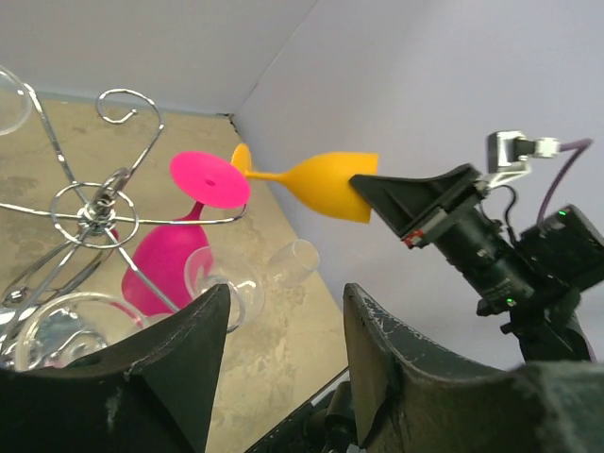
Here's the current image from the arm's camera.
Estimate the real-world distance between the point at (462, 176) and the point at (560, 118). Reply in plain English. Measured in 3D, the distance from the point at (462, 176) to the point at (560, 118) is 0.416m.
Need depth of the point at (186, 340) from the camera. Reply in plain English. The point at (186, 340) sits 0.091m from the camera.
For this image, determine the depth of the point at (471, 272). Reply in plain English. The point at (471, 272) sits 0.368m from the camera.
How far apart, point to point, are the point at (471, 272) and the point at (186, 340)? Reply in plain English. Going straight from the point at (471, 272) to the point at (186, 340) covers 0.339m.
Estimate how far the point at (296, 262) lies from the point at (212, 19) in the physical scene. Reply in plain English. Measured point to point, the point at (212, 19) and the point at (296, 262) are 0.529m apart.
Please report the distance between the lens and the point at (212, 19). Reply in plain English. The point at (212, 19) has a depth from the camera of 0.742m.
